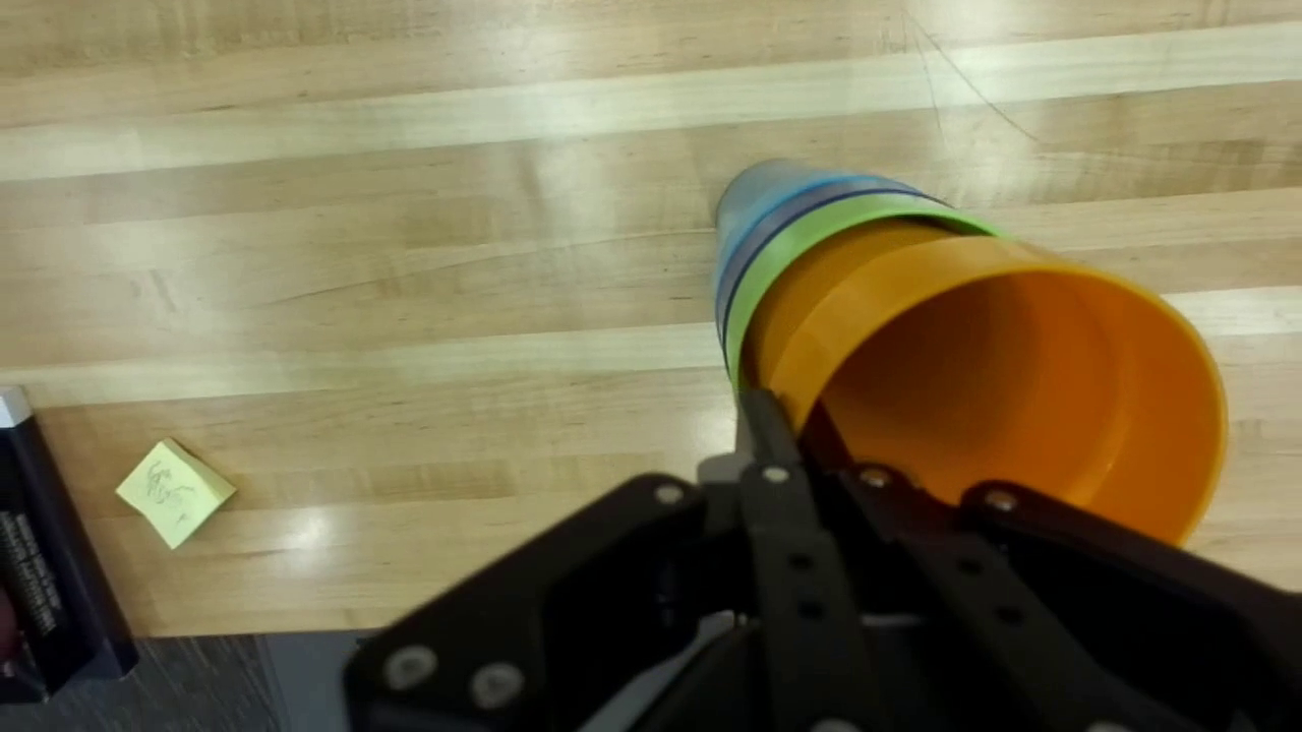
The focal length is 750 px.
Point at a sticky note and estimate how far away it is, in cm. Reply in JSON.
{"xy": [174, 489], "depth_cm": 45.0}
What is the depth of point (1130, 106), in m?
0.371
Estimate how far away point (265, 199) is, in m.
0.400
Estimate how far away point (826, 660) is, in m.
0.077
